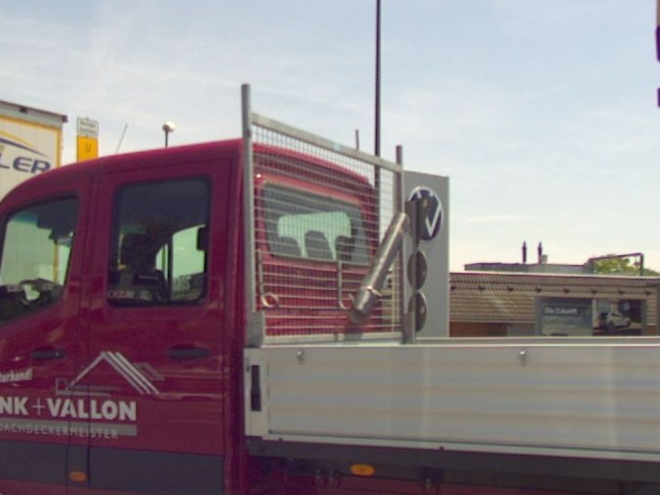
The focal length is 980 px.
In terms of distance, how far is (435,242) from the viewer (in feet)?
17.7

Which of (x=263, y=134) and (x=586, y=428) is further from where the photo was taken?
(x=263, y=134)

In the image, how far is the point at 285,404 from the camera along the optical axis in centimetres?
442

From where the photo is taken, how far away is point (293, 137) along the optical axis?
4672 mm

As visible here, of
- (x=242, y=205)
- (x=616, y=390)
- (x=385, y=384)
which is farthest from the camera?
(x=242, y=205)

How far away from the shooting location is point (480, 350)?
159 inches

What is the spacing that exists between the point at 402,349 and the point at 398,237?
874 mm

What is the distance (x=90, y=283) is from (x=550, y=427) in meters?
2.70

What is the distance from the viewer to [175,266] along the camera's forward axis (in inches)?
187

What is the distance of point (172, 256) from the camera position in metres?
4.77

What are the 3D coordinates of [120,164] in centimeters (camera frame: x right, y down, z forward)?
(-108, -42, 503)

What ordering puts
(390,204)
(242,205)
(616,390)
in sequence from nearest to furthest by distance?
(616,390) < (390,204) < (242,205)

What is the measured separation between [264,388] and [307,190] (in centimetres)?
89

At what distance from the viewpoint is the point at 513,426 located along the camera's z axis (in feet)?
12.9

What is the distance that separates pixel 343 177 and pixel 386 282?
0.61 m

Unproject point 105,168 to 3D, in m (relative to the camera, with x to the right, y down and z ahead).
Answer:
(-1.20, -0.42, 5.15)

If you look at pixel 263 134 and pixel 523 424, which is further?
pixel 263 134

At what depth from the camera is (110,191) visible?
5.04 m

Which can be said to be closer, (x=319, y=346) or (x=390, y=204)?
(x=319, y=346)

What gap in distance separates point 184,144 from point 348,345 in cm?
136

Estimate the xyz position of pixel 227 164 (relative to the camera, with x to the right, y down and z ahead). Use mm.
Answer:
(-495, -392, 4743)

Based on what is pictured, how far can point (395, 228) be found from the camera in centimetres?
487

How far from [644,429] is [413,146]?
1.98m
